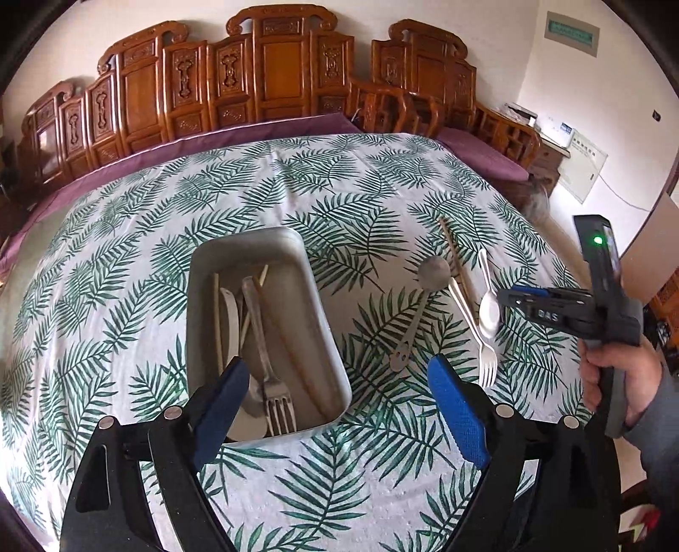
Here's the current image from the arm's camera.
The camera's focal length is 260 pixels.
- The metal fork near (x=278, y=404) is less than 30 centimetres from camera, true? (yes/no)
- Yes.
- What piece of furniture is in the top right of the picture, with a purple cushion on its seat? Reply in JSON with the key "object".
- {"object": "wooden chair"}
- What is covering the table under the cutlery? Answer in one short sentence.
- A white cloth with a green leaf pattern is under the cutlery.
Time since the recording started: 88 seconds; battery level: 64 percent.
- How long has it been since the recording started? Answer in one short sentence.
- It has been 88 seconds since the recording started.
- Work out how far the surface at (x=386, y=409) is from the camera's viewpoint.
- 22.2 centimetres.
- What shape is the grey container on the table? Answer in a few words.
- A rectangle with rounded corners
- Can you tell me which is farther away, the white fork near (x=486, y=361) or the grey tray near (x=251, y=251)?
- The grey tray.
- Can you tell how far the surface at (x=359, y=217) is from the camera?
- 39.1 centimetres.
